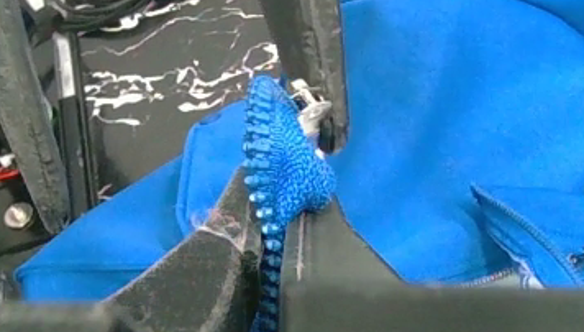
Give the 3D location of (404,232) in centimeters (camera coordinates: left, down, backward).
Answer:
(-6.3, 3.6, -39.9)

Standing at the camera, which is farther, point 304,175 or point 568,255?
point 568,255

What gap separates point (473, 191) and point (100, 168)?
0.274 meters

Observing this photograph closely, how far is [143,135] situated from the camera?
540mm

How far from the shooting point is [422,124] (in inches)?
16.91

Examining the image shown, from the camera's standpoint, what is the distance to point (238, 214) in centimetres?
11.2

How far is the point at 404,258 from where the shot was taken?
15.32 inches

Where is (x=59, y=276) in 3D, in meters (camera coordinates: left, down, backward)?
(0.133, 0.063, -0.423)

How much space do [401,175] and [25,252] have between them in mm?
265

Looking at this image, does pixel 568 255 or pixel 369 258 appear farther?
pixel 568 255

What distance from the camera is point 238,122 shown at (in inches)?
18.94

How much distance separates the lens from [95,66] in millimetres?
588

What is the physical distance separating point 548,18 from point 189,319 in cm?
43.6

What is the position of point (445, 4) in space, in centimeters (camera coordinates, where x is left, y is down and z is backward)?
(-9.9, -10.4, -44.5)

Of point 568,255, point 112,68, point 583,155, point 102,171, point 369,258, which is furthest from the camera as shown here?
point 112,68

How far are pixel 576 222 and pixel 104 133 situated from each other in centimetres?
34.4

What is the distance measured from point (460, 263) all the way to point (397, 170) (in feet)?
0.218

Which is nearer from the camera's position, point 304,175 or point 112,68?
point 304,175

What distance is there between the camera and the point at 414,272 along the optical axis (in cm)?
38.5

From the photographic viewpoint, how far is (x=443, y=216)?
40.4 centimetres

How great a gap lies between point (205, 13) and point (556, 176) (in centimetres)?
32.9

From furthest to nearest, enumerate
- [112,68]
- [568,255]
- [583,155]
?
[112,68], [583,155], [568,255]

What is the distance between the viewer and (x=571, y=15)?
0.457 m
